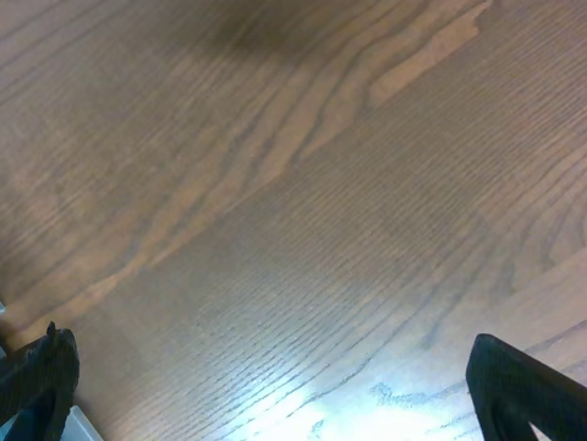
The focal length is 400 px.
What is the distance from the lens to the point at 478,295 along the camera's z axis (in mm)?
315

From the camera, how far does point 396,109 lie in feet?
1.035

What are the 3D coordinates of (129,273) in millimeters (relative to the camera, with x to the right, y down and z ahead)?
(-138, 44, 324)

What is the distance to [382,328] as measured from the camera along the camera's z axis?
317mm

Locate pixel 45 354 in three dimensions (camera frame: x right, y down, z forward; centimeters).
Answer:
(-5.2, 2.8, 8.1)

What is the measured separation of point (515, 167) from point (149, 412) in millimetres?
353

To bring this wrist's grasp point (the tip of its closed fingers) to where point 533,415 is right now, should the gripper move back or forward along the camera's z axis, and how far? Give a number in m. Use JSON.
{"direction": "back", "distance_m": 0.020}

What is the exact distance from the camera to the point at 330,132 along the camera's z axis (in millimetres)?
317

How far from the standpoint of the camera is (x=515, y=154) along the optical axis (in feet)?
1.027

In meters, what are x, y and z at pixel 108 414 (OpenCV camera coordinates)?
(-0.157, 0.164, 0.325)

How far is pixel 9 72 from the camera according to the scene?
326 millimetres

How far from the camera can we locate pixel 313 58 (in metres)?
0.317

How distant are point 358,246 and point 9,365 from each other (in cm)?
26.8

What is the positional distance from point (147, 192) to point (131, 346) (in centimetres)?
12.8

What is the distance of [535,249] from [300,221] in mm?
181

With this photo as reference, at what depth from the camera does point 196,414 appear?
0.323 m

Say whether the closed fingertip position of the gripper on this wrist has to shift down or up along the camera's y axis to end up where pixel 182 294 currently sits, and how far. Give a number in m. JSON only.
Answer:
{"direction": "down", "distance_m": 0.026}

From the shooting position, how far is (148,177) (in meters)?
0.322

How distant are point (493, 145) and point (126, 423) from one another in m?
0.373

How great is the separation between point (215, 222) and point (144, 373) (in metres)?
0.139

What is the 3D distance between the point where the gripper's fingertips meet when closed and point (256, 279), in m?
0.227

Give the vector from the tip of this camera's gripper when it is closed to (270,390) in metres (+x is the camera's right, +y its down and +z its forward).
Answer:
(-0.013, 0.103, 0.226)
